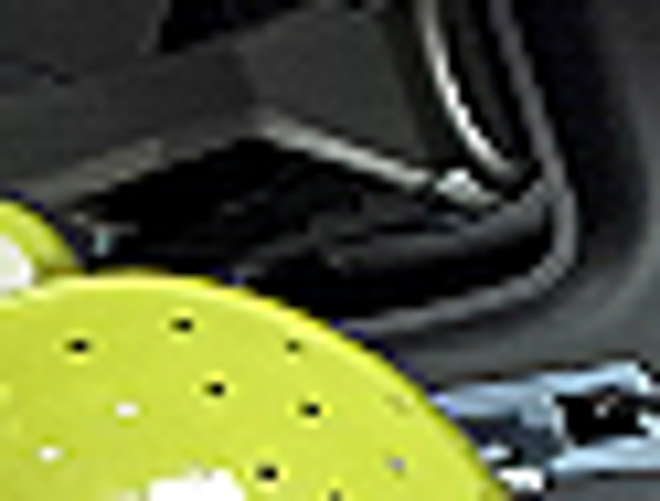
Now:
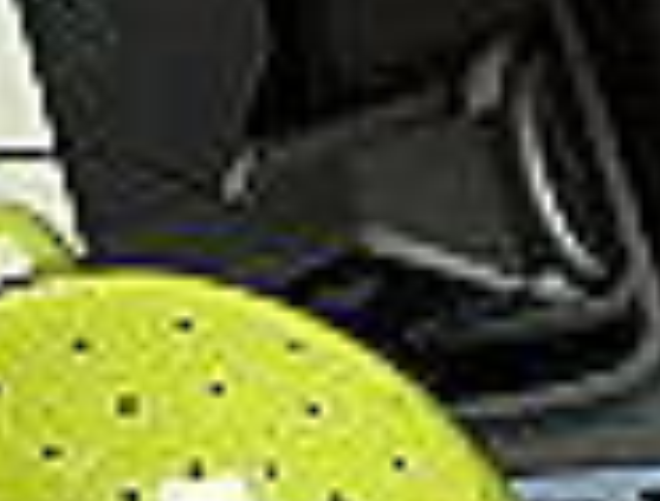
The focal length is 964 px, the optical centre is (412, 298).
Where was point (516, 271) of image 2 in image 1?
[420, 165]
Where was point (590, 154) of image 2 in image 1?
[495, 46]
